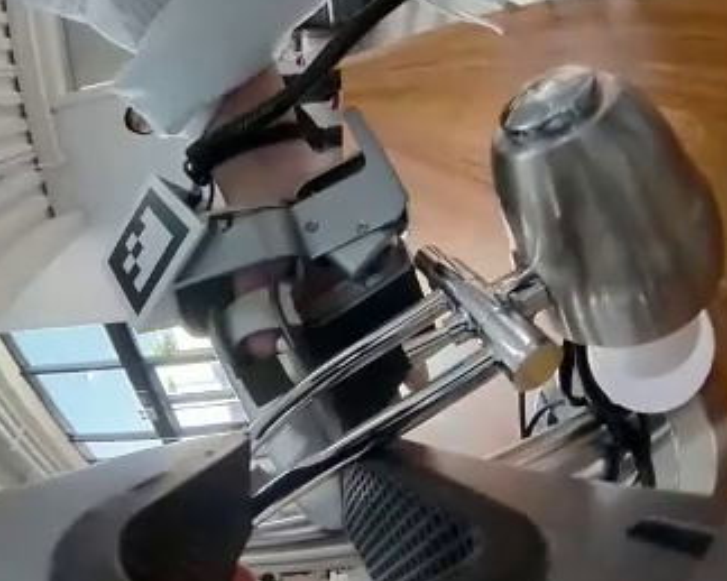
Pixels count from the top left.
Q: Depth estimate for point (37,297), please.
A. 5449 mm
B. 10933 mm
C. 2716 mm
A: C
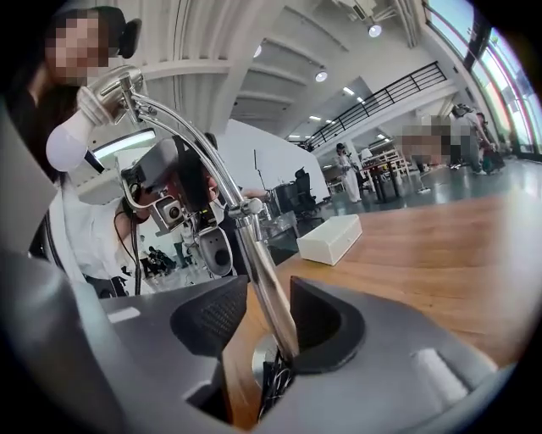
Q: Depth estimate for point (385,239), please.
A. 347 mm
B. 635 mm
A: A
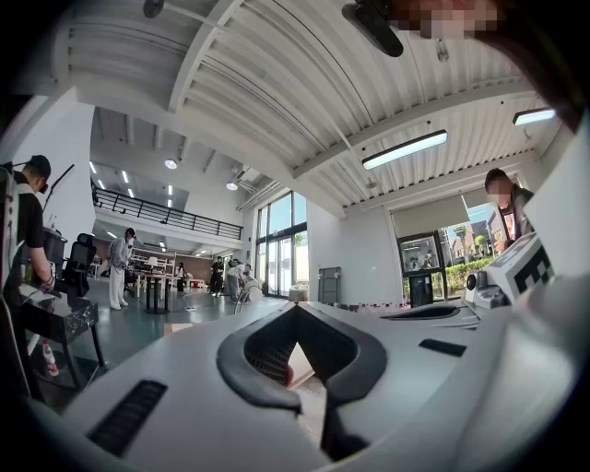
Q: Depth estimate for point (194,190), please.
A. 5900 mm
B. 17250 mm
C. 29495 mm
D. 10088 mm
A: A
